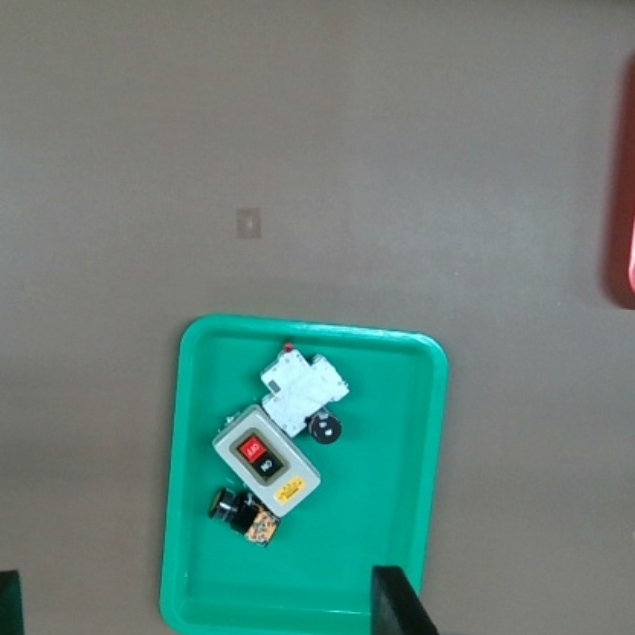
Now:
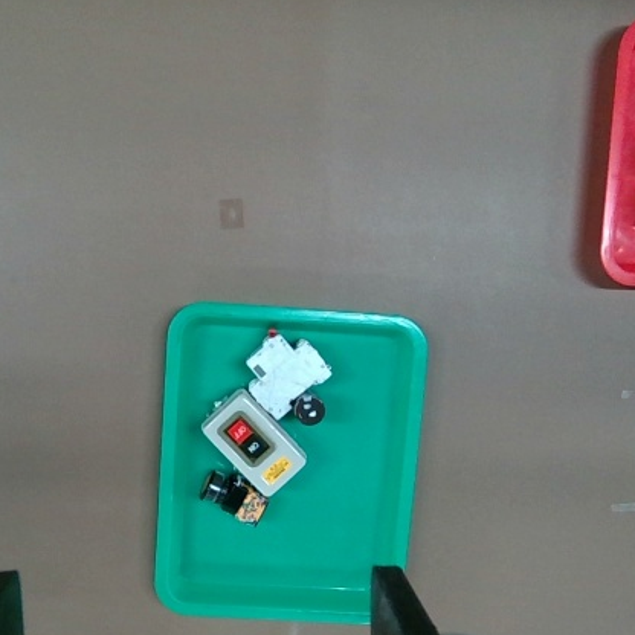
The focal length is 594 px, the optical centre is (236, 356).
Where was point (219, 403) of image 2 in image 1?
[231, 419]
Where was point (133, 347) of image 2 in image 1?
[144, 358]
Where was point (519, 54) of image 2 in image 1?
[548, 66]
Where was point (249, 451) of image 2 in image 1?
[262, 469]
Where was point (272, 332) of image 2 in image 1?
[288, 346]
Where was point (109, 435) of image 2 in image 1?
[116, 449]
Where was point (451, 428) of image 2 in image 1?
[469, 449]
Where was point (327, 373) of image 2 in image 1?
[344, 390]
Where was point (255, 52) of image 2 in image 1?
[277, 58]
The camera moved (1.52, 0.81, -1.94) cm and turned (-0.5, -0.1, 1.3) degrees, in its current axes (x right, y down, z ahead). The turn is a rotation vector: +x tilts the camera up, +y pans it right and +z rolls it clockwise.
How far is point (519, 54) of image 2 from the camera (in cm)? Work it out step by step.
Same point in image 1: (548, 66)
Lens distortion: small
Corrected for the turn = (548, 66) rotated by (0.5, 0.1, -1.3) degrees = (544, 52)
Disparity in x = 544 - 519 = 25 px
Pixels from centre = 544 - 236 = 308 px
Depth = (focal length * move right - pixels from centre * move ahead) / disparity = (594 * 1.52 - 308 * (-1.94)) / 25 = (902.88 - (-597.52)) / 25 = 1500.4 / 25 = 60.0 cm
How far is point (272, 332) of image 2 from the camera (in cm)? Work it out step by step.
Same point in image 1: (288, 346)
Lens distortion: small
Corrected for the turn = (288, 346) rotated by (0.5, 0.1, -1.3) degrees = (289, 340)
Disparity in x = 289 - 272 = 17 px
Pixels from centre = 289 - 236 = 53 px
Depth = (focal length * move right - pixels from centre * move ahead) / disparity = (594 * 1.52 - 53 * (-1.94)) / 17 = (902.88 - (-102.82)) / 17 = 1005.7 / 17 = 59.2 cm
